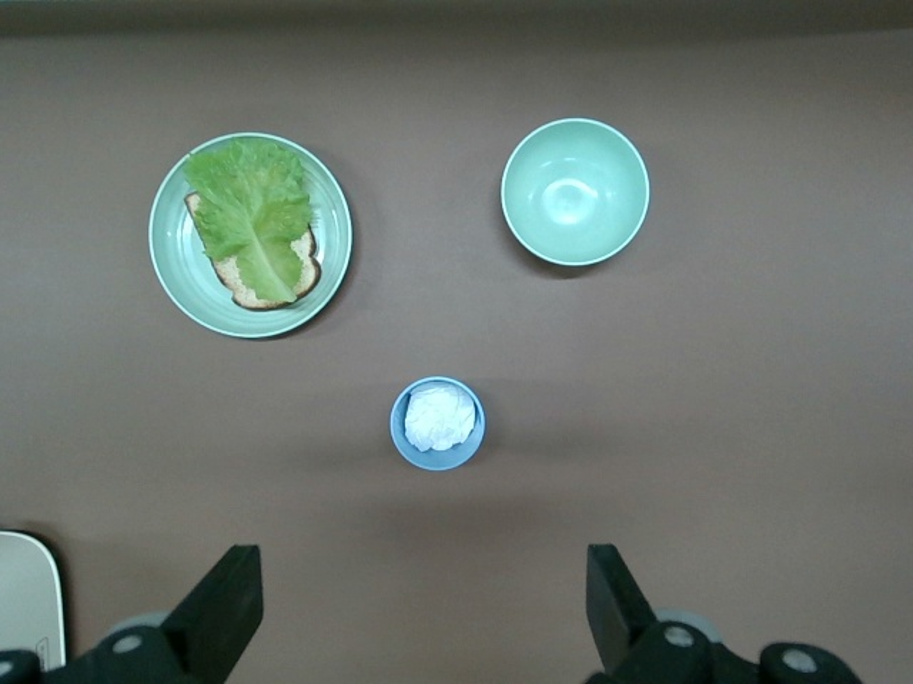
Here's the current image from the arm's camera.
Q1. Gripper needs to face the lettuce leaf located at [256, 213]. What's the shift across and up/down (m)? No need to be exact.
A1. Shift 0.19 m left and 0.16 m up.

Q2. how far forward must the claw go to be level with the lettuce leaf located at [256, 213]
(in m) No need to be exact.
A2. Around 0.38 m to go.

